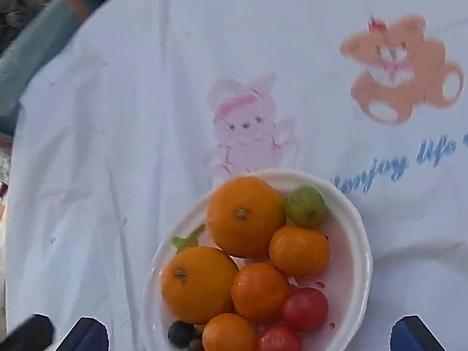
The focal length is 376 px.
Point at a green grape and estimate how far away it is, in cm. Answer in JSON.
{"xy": [304, 204], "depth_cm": 26.9}
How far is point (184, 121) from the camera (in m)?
0.427
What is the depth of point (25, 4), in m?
0.643
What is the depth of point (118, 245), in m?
0.383
